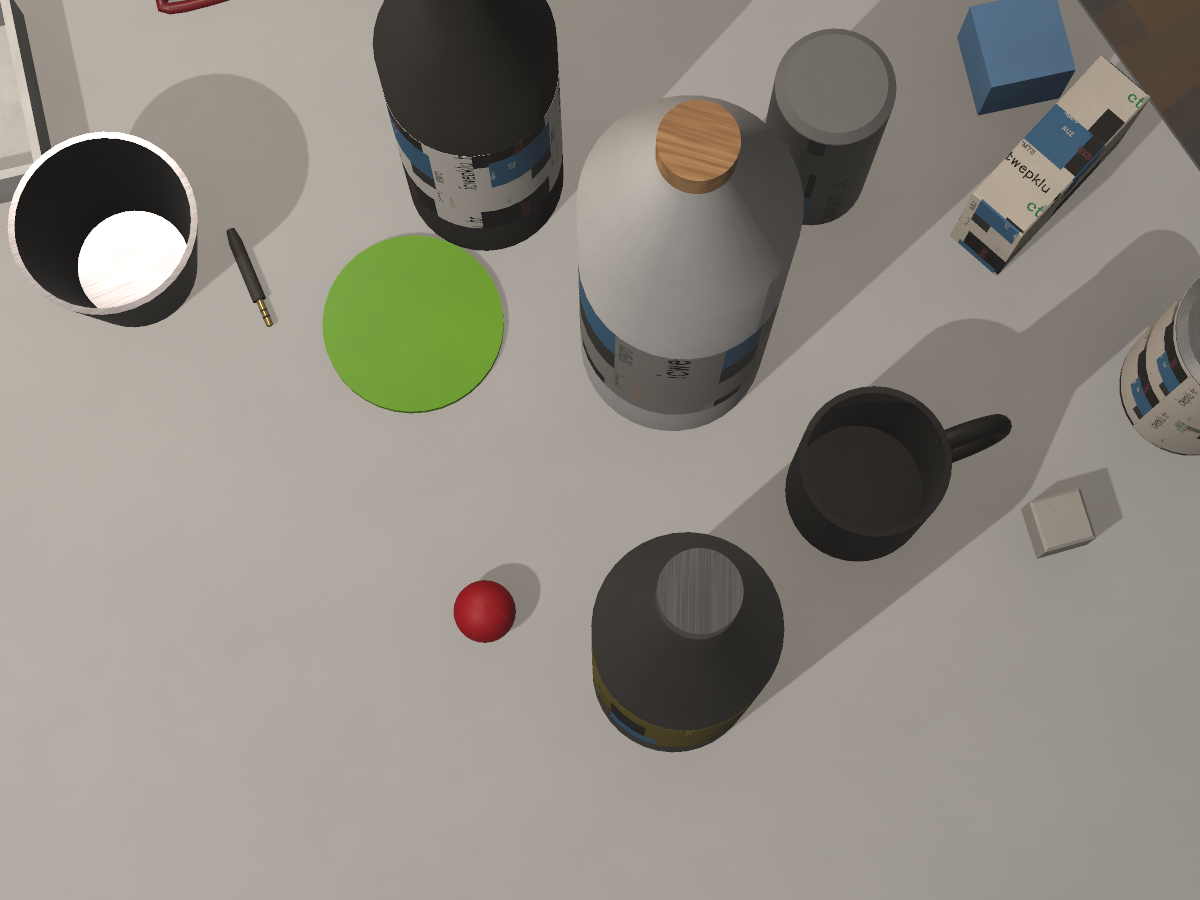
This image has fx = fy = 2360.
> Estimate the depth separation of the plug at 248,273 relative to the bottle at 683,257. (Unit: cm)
About 26.0 centimetres
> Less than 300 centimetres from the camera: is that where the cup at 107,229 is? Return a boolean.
True
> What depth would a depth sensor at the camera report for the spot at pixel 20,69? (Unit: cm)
About 113.1 centimetres
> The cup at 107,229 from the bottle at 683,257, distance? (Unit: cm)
About 38.2 centimetres
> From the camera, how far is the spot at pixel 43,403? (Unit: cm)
About 113.5 centimetres
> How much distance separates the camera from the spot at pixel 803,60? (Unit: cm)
About 102.6 centimetres
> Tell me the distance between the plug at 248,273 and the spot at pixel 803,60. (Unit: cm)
About 29.4 centimetres
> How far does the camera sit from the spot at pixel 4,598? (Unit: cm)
About 111.8 centimetres
